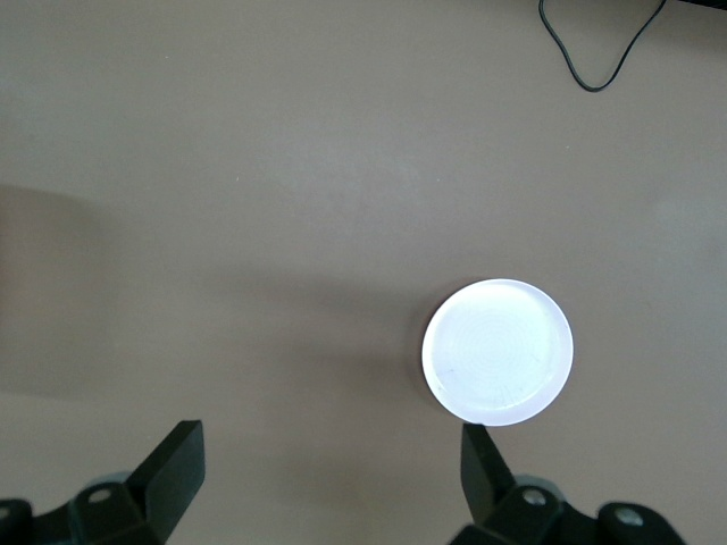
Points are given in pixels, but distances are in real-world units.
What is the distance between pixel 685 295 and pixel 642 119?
0.226m

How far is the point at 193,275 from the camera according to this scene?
54.1cm

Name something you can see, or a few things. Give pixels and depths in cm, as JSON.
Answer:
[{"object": "white round plate", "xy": [498, 352], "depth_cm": 54.9}]

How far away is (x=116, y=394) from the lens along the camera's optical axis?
1.823 feet

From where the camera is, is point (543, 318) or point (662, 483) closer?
point (543, 318)

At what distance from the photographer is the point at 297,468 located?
56.9 cm

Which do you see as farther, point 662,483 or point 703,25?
point 662,483

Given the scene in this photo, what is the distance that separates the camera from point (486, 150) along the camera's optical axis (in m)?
0.528

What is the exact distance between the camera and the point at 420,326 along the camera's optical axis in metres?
0.550

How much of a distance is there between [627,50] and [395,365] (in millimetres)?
469

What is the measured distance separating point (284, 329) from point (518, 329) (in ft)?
0.955

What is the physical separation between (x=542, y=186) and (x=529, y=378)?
0.239m

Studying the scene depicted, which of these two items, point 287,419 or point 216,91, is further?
point 287,419

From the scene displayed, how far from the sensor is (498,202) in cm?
53.5

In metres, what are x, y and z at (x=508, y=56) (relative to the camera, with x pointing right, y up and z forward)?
(0.168, 0.259, 0.517)

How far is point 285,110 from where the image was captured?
521 mm

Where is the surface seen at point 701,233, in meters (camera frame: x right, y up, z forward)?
(0.416, 0.051, 0.540)

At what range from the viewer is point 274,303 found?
545 mm
